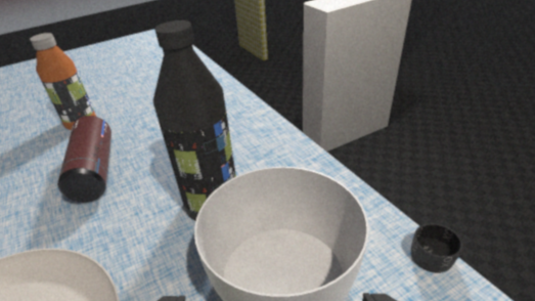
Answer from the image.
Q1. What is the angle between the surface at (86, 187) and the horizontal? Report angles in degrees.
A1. About 90 degrees

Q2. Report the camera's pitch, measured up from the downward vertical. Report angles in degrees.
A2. About 54 degrees

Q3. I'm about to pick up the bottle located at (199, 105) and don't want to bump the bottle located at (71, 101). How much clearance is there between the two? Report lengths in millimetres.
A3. About 265 millimeters

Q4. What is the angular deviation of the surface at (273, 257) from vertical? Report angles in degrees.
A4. About 90 degrees

